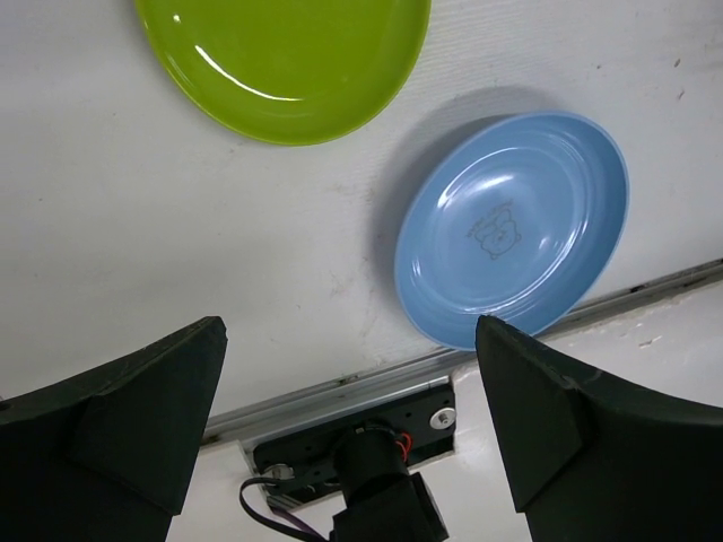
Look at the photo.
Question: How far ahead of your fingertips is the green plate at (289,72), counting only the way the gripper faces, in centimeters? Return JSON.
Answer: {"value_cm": 16.4}

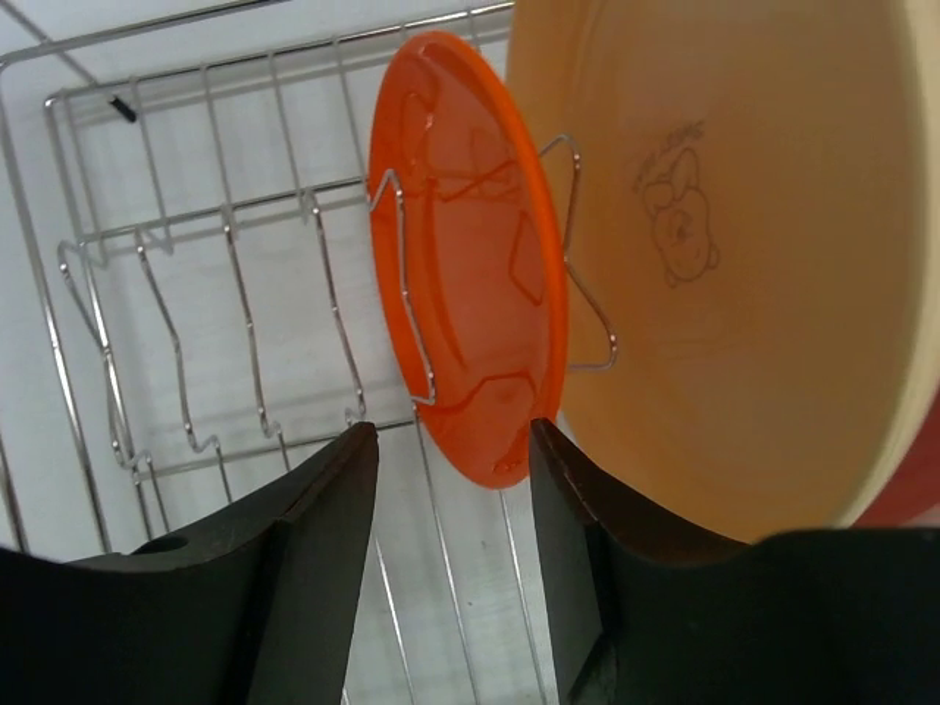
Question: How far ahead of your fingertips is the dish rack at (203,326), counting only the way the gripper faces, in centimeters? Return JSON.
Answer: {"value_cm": 11.0}

